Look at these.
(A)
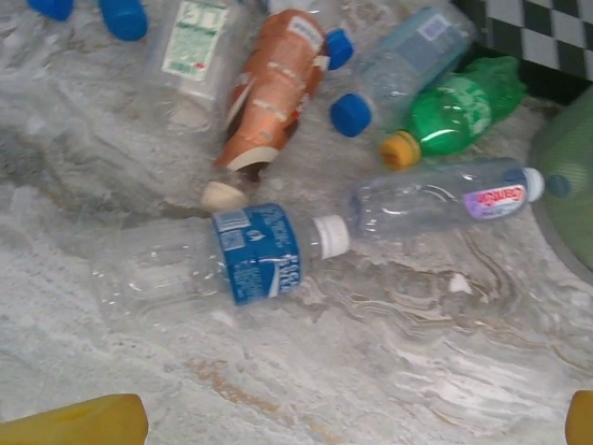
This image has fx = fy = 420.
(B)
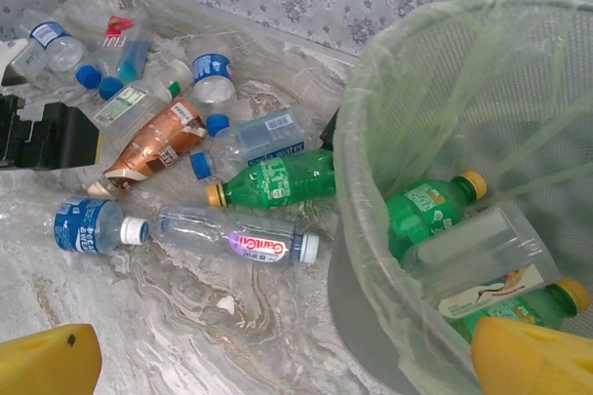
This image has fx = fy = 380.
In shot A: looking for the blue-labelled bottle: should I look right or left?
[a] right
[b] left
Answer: a
